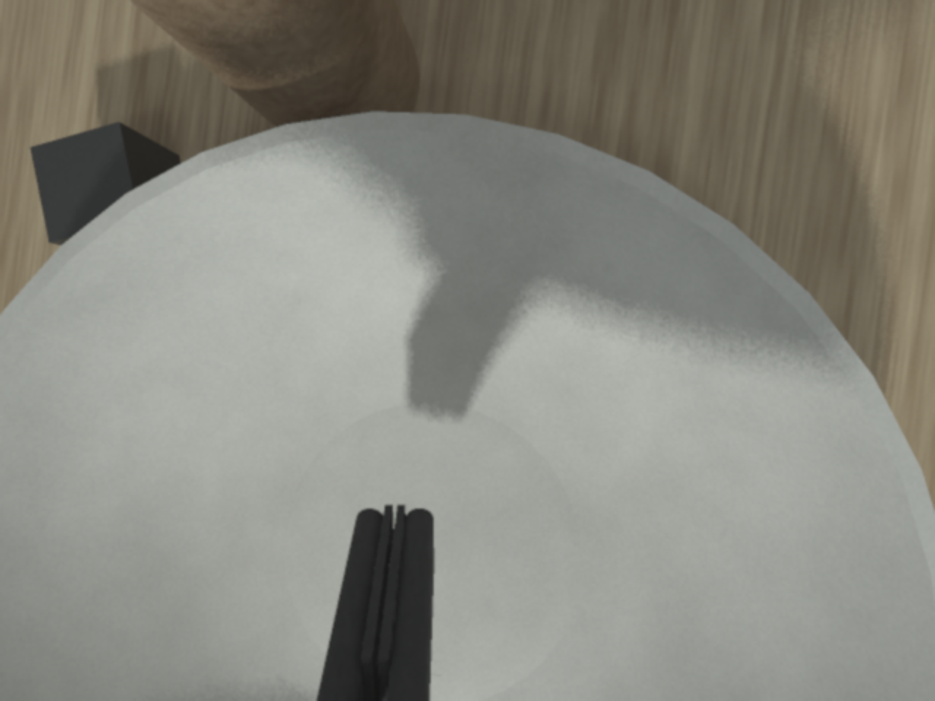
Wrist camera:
- Tell me if the tool tip is pointed at the surface at (554, 381) with no more than 2 centimetres of miss.
- Nope.
- How does the arm need to move the fingertips, in the gripper frame, to reach the surface at (35, 409), in cm? A rough figure will do. Spell it out.
- Seven centimetres to the left, then two centimetres up, then one centimetre forward.
- What movement along the gripper's own three axes takes its tips to the bowl @ (465, 383), in cm? A rough figure will do. Spell it out.
- One centimetre to the right, then two centimetres up, then four centimetres forward.
- From where the fingers are now, what move reaches the surface at (805, 44)? Give all three directions. I need it in cm. A rough figure will do. Spell it out.
- Nine centimetres to the right, then nine centimetres up, then six centimetres forward.
- lateral offset of the block @ (92, 174) from the gripper fingers, in cm? A rough figure will do. Spell it out.
- Seven centimetres to the left.
- Should the arm shift up or down, in the image from its camera, to be aimed at the block @ (92, 174)?
- Up.
